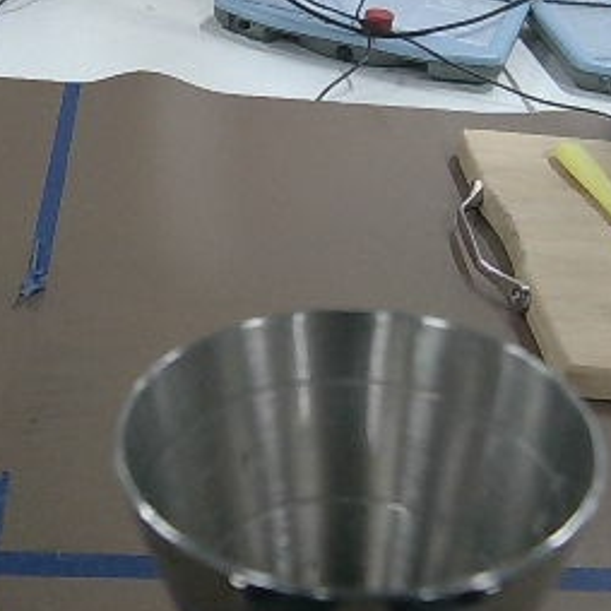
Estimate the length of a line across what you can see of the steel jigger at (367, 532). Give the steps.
Physical size ≈ 7.1 cm
Edges: (143, 532), (578, 532)
Size in pixels = 578 - 143 = 435 px
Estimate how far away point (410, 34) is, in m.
1.085
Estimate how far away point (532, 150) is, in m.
0.657
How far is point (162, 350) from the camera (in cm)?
47.9
